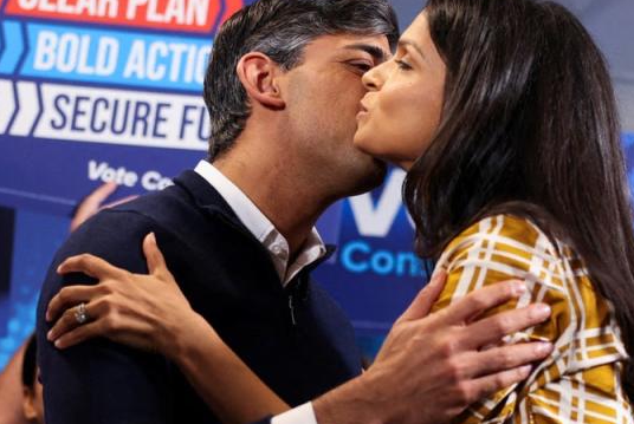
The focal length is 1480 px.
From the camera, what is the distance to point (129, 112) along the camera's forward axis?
3313 mm

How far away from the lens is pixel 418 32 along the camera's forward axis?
1781 mm

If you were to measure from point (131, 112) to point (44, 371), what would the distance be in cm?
165

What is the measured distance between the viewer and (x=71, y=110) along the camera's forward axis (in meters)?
3.29

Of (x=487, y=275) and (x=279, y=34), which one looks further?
(x=279, y=34)

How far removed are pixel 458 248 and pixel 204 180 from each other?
57 cm

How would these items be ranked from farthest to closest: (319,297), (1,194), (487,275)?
(1,194) → (319,297) → (487,275)

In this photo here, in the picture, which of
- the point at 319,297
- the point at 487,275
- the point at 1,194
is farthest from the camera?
the point at 1,194

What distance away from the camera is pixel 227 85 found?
2276 millimetres

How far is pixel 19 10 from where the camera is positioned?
3.28 m

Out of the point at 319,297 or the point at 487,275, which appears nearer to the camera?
the point at 487,275

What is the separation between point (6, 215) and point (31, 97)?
455mm

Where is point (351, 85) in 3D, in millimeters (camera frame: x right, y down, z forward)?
(53, -191, 2242)

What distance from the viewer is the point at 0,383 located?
11.3ft

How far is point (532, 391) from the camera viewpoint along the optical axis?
1.52 metres

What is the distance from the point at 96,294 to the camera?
5.50 ft

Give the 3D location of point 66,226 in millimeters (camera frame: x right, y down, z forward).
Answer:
(-622, 36, 3712)

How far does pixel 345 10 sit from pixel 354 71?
10 cm

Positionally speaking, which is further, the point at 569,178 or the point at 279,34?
the point at 279,34

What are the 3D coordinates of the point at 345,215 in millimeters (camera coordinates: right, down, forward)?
(71, 9, 3633)

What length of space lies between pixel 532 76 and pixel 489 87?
0.06 m

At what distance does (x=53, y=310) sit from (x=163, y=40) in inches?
67.9

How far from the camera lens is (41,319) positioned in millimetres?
1767
